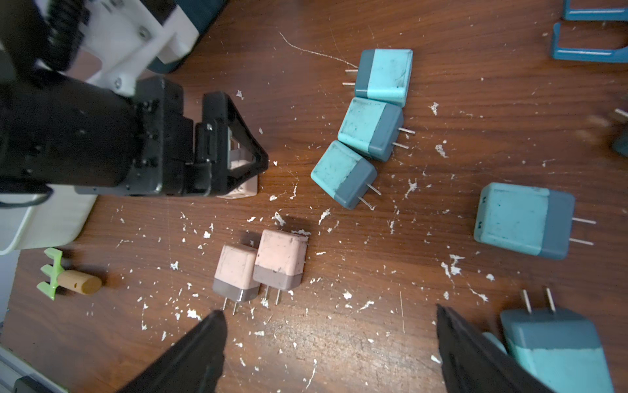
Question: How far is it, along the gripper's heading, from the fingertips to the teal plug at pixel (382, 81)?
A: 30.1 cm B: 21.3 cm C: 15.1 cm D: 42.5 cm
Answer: C

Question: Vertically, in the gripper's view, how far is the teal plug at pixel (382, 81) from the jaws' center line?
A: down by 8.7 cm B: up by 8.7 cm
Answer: B

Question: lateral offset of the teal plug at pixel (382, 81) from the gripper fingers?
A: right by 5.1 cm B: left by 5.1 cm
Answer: A

